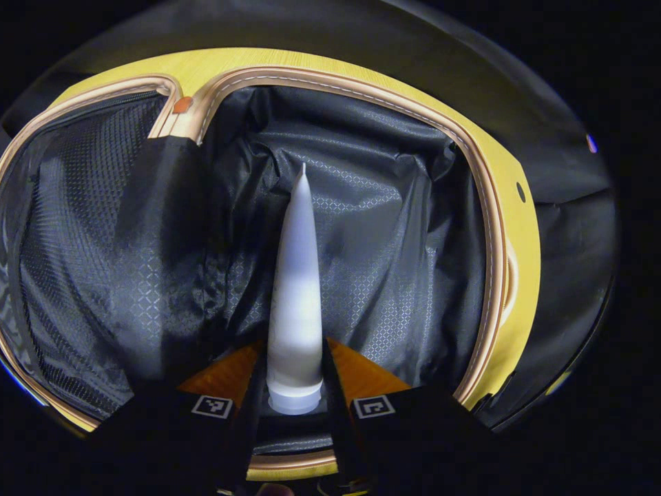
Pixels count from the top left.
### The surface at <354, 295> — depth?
0.156 m

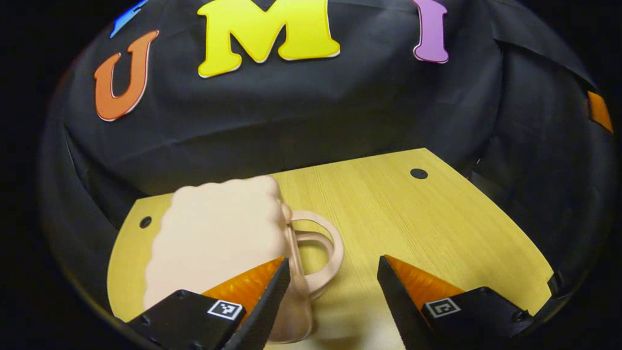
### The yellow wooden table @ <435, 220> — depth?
0.341 m

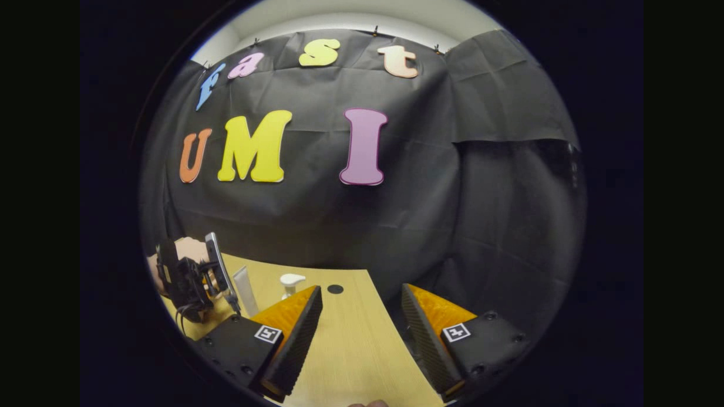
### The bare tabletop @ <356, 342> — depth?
0.336 m

